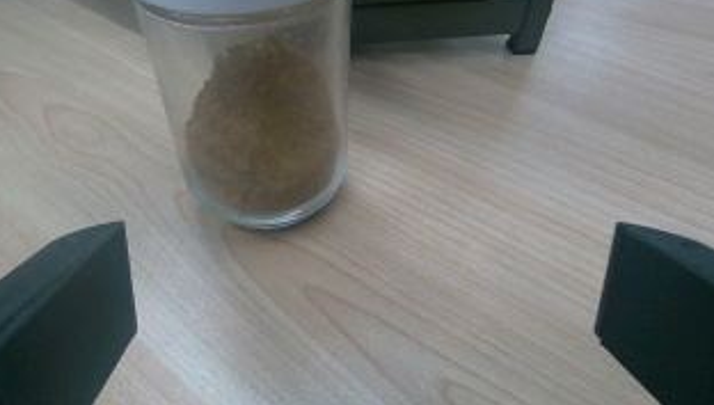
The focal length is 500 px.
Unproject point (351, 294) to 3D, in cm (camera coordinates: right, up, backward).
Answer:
(-0.2, -2.8, -15.1)

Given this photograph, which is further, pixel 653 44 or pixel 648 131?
pixel 653 44

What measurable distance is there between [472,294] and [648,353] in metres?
0.07

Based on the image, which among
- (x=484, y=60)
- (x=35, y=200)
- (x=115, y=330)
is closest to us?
(x=115, y=330)

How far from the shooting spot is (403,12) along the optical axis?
229 millimetres

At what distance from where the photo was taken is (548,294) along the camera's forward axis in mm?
154

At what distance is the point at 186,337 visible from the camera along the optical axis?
0.451ft

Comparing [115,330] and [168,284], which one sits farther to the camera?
[168,284]

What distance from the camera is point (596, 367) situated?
0.14 m

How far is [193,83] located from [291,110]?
26 mm

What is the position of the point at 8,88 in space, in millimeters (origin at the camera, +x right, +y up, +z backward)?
(-168, 55, -225)

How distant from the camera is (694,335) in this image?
0.250 feet

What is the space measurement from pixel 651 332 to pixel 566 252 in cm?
8.5

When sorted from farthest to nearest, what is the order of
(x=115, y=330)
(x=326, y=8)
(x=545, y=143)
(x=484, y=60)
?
(x=484, y=60) → (x=545, y=143) → (x=326, y=8) → (x=115, y=330)

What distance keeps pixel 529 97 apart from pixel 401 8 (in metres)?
0.07

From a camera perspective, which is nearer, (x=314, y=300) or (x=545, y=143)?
(x=314, y=300)

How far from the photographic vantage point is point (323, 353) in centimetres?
13.6

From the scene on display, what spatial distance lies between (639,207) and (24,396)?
0.19m

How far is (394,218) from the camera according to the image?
174mm

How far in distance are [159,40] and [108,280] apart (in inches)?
2.63

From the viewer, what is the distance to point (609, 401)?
131 mm

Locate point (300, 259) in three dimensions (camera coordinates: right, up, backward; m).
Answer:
(-0.018, -0.018, -0.160)

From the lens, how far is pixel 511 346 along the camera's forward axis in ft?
0.46
